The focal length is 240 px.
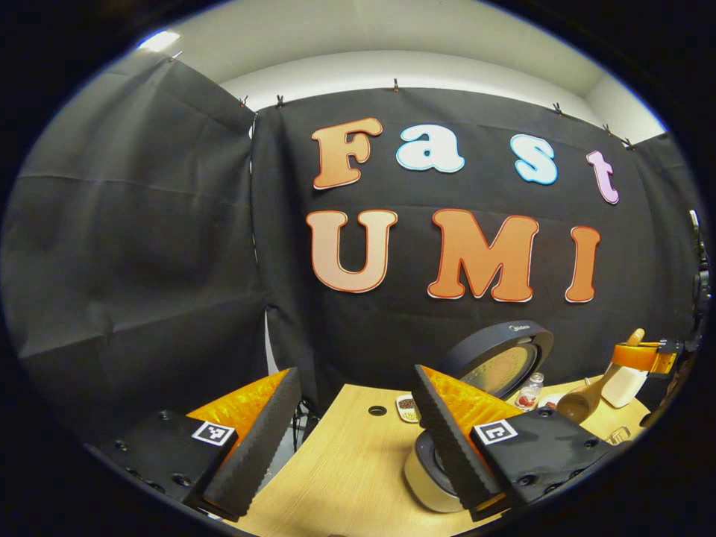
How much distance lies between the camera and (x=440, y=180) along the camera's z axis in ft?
2.36

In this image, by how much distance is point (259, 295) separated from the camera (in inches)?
35.91

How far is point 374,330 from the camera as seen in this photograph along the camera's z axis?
831 mm

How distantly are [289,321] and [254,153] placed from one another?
869mm

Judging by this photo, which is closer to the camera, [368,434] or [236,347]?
[368,434]

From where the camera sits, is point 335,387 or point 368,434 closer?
point 368,434

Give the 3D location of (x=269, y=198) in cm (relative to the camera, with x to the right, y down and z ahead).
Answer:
(-36.0, -32.6, 89.1)

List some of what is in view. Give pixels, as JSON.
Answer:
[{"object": "table", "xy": [335, 478]}]

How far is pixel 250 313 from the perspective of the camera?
0.85 metres

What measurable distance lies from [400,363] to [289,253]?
0.65m

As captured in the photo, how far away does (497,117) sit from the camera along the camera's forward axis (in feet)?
2.09

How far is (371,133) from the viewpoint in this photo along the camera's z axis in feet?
2.53

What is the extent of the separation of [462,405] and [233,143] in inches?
44.04

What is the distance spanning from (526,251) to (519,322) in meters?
0.52

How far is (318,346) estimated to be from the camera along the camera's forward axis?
0.97m

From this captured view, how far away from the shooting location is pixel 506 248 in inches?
26.33

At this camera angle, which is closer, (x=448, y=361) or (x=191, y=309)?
(x=448, y=361)

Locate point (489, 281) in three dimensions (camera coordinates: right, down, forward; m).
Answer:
(0.430, 0.047, 0.692)
